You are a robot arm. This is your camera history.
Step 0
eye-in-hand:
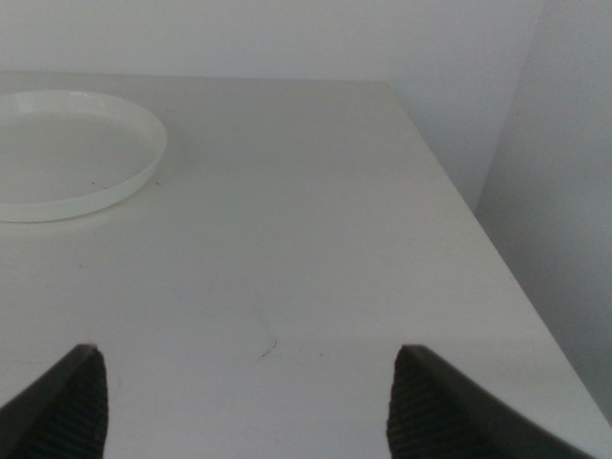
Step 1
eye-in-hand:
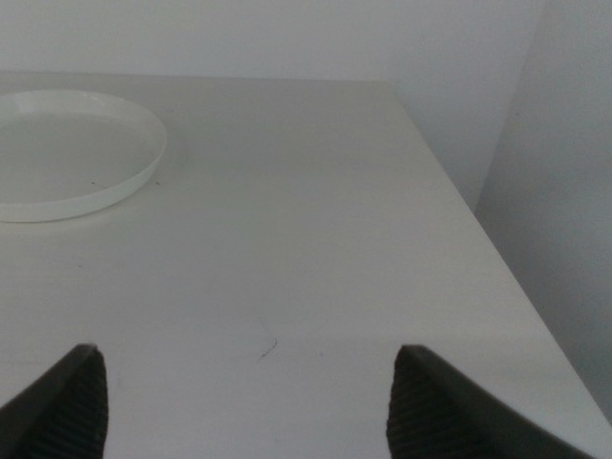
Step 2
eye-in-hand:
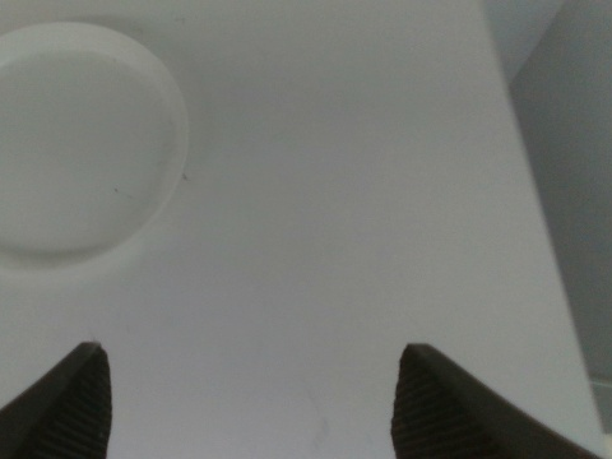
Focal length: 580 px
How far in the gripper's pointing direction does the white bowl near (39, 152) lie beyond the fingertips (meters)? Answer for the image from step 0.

0.360 m

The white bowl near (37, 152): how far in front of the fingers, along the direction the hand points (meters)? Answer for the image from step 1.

0.360 m

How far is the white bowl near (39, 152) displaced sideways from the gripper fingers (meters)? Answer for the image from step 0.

0.157 m left

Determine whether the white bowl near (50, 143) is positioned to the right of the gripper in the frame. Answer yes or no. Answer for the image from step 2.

no

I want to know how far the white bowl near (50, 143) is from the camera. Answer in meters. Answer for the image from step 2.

0.407 m

